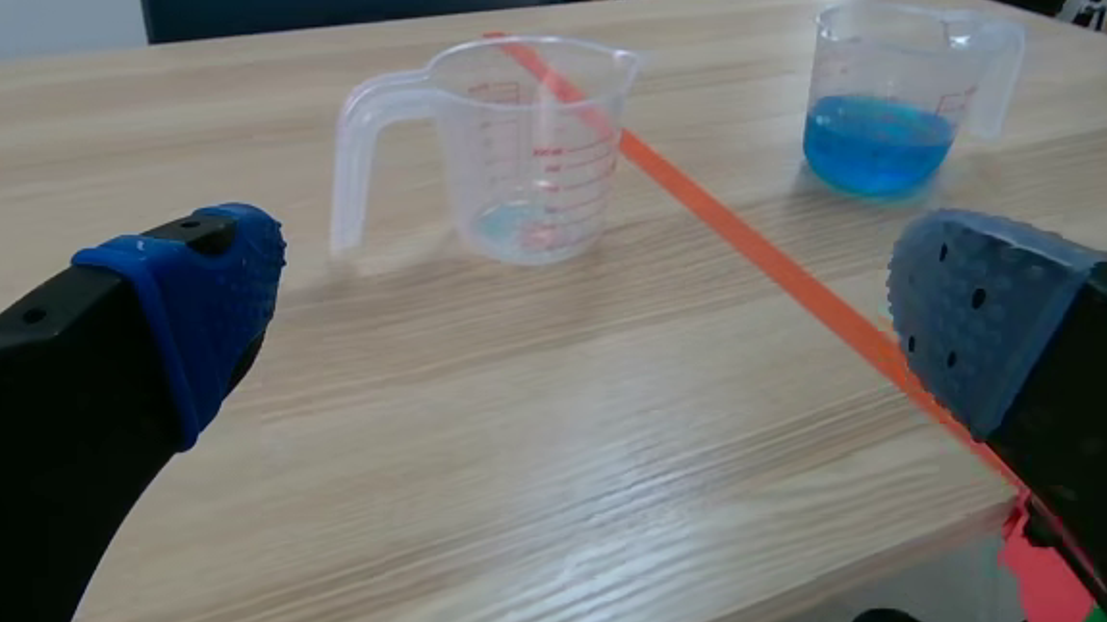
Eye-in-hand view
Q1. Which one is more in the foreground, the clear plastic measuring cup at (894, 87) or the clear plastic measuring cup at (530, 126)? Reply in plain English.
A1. It's the clear plastic measuring cup at (530, 126).

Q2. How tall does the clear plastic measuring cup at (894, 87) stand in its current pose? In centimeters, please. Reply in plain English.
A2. It stands 8.8 centimetres high.

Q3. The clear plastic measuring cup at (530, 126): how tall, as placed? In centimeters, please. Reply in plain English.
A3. I'd say 8.5 centimetres.

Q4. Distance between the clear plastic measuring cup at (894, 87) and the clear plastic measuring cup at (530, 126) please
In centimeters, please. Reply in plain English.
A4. About 20.3 centimetres, straight-line.

